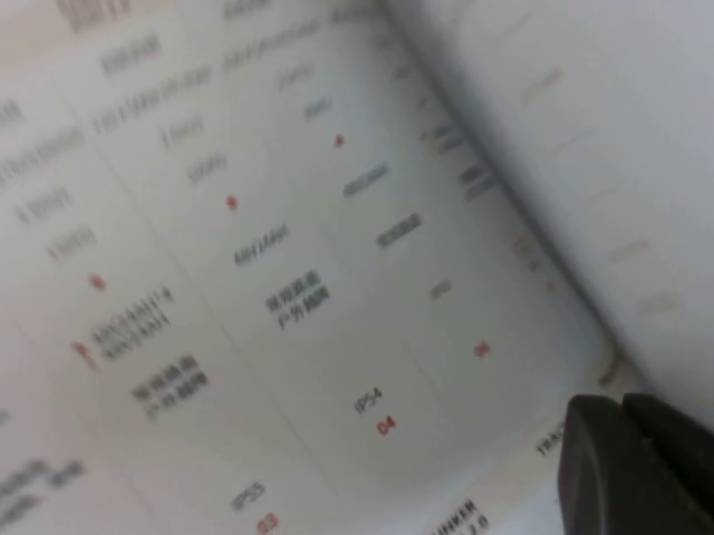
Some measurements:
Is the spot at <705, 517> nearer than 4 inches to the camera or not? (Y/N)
Y.
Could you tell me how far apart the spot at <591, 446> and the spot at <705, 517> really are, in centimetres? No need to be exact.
Around 2 centimetres.
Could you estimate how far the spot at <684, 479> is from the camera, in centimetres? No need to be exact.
Close to 9 centimetres.
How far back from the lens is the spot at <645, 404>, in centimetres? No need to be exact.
The spot at <645, 404> sits about 11 centimetres away.
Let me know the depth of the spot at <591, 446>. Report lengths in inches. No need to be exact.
Estimated at 4 inches.
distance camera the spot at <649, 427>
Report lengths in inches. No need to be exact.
Close to 4 inches.
